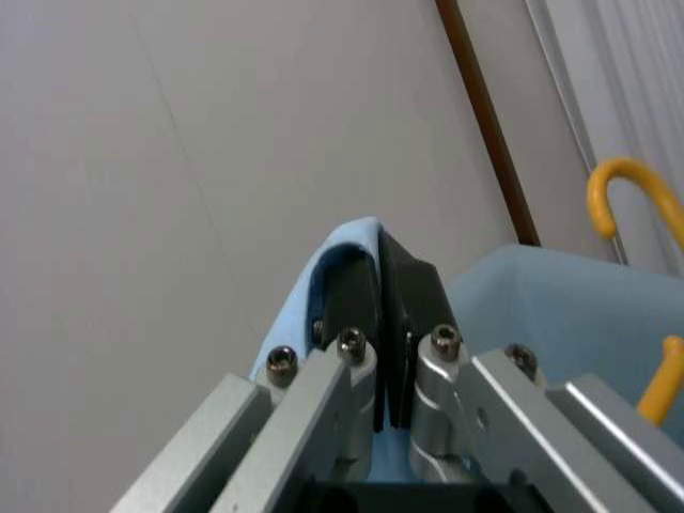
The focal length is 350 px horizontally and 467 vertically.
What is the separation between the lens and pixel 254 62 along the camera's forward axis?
0.740 metres

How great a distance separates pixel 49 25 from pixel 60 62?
51 millimetres

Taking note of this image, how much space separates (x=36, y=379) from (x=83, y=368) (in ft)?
0.205

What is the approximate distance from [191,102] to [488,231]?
748 mm

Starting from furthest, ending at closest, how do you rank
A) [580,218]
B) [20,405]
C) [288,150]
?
[580,218]
[288,150]
[20,405]

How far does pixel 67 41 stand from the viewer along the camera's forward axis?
613mm

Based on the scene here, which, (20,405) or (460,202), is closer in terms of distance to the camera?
(20,405)

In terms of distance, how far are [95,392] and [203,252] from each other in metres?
0.245

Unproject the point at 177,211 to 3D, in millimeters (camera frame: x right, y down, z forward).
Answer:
(-305, -67, 654)

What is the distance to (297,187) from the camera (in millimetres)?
744

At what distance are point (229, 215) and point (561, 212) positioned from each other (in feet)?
3.060

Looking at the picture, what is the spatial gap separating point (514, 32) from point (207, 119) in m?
0.872

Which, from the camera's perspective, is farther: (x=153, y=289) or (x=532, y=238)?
(x=532, y=238)

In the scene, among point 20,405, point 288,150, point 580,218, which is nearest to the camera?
point 20,405

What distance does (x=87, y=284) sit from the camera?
0.587 metres

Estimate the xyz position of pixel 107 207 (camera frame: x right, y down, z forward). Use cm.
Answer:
(-41.2, -6.7, 61.2)

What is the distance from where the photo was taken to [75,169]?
0.600 meters

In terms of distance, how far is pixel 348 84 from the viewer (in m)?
0.815

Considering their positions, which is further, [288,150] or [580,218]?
[580,218]

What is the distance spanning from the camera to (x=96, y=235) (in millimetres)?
601

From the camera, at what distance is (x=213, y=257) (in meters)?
0.667

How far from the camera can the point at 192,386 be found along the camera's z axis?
62.4 centimetres

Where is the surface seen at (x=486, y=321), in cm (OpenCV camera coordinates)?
(32.9, 10.5, 77.2)
